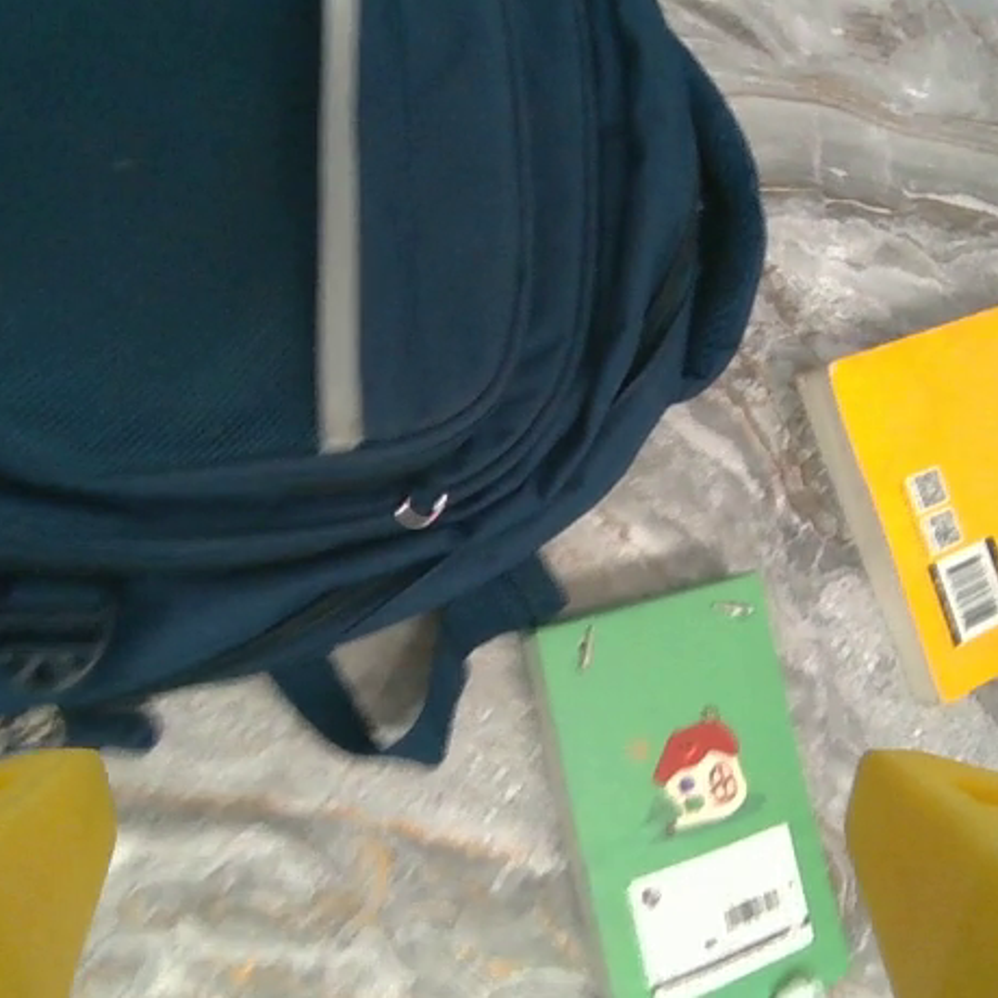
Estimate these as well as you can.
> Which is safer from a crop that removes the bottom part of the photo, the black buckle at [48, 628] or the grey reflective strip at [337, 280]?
the grey reflective strip
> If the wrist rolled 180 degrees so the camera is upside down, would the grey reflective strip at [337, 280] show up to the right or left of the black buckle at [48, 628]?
left
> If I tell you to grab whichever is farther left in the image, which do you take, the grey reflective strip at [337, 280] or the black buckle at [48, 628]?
the black buckle
